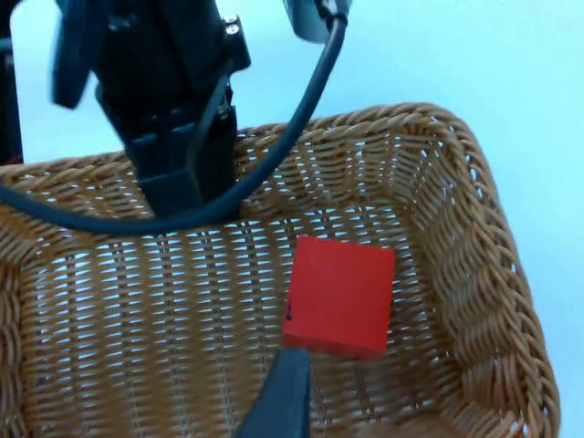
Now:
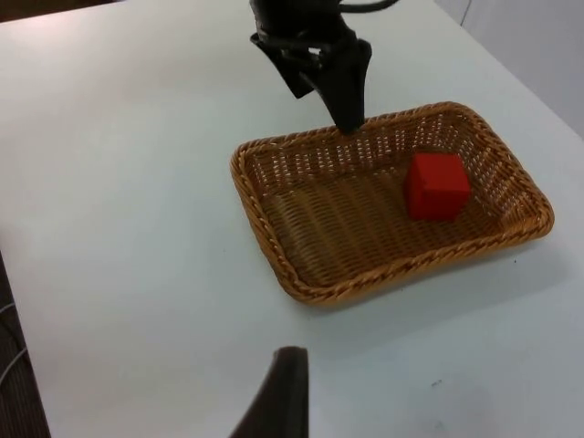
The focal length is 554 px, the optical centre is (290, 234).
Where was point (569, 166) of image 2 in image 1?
out of view
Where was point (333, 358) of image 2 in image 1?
out of view
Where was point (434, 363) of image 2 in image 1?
out of view
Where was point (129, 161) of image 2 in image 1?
hidden
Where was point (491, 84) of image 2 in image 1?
out of view
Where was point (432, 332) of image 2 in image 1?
out of view
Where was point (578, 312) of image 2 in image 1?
out of view
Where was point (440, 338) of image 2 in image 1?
out of view
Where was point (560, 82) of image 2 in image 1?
out of view
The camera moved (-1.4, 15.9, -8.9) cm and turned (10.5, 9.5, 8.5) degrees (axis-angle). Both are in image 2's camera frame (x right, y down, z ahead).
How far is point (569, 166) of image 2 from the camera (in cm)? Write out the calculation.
In image 1: out of view, so can't triangulate
Depth by eye ≈ 69.6 cm
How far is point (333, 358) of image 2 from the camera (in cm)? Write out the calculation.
In image 1: out of view, so can't triangulate
Depth by eye ≈ 50.6 cm
